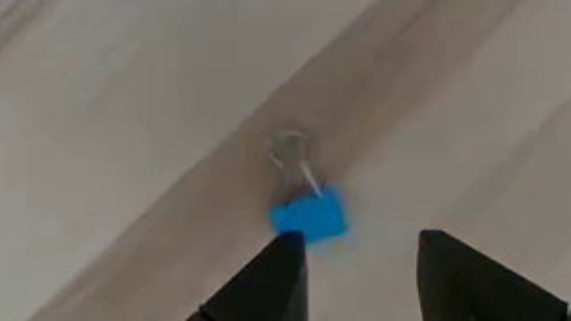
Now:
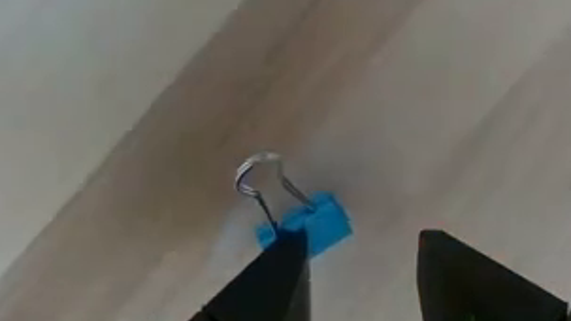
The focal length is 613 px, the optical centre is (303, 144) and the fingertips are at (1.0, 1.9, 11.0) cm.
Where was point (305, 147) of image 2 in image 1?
[374, 151]
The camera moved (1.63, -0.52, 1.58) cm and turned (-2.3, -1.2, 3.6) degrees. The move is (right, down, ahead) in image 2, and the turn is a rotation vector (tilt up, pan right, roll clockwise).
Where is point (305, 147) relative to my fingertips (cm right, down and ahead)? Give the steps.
In image 1: (374, 151)
Lens distortion: small
Without the rotation = (374, 151) rotated by (2.3, 1.2, -3.6) degrees = (387, 121)
Shift in x = 387 - 305 = 82 px
Pixels from centre = 387 - 303 = 84 px
Depth = (focal length · move right - pixels from centre · move ahead) / shift = (613 · 1.63 - 84 · 1.58) / 82 = (999.19 - 132.72) / 82 = 866.47 / 82 = 10.6 cm
Right of the camera = (x - centre x) · depth / focal length = (305 - 303) · 10.6 / 613 = 0.0 cm
Down from the camera = (y - centre y) · depth / focal length = (147 - 144) · 10.6 / 613 = 0.1 cm
From the fingertips = (right, down, depth) - fingertips = (0.0, 0.1, 10.6) - (1.0, 1.9, 11.0) = (-1.0, -1.8, -0.4) cm
Between the fingers? no
